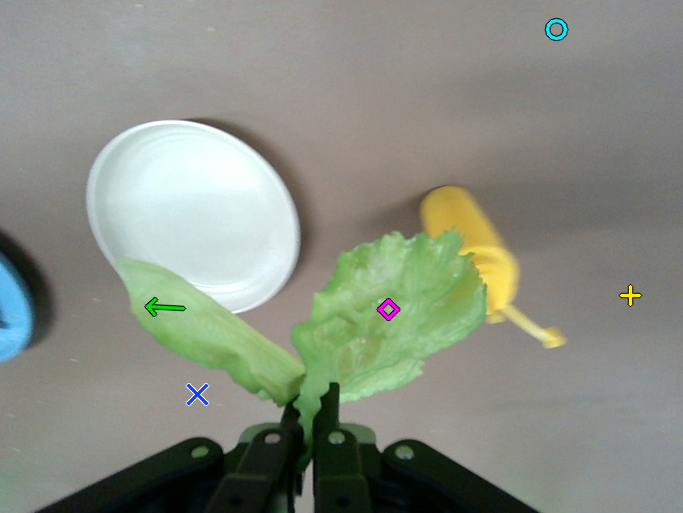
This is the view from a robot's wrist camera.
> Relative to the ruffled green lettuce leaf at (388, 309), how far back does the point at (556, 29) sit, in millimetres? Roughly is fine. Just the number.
168
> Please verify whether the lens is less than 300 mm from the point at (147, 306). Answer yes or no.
yes
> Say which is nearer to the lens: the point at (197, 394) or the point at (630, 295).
point at (630, 295)
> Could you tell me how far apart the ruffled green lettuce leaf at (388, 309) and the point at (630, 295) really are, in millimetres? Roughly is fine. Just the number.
384
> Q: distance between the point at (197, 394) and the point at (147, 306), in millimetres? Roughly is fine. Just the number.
429
